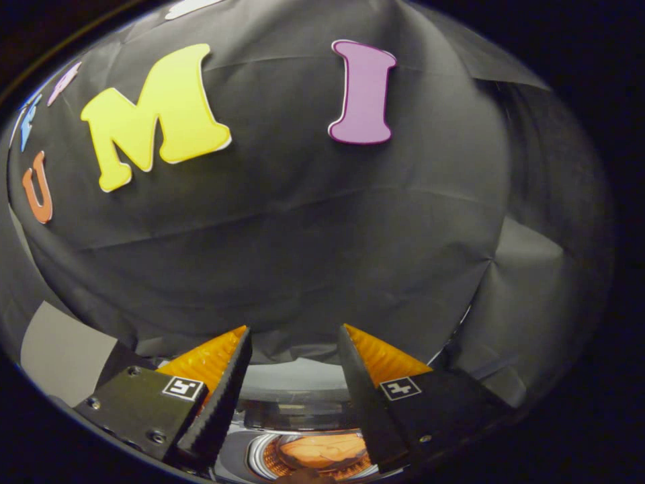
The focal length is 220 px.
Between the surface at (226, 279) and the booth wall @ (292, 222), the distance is 10.8 in.
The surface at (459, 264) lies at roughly 18.3 in from the camera.
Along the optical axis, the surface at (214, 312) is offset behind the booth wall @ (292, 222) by 7.4 in.
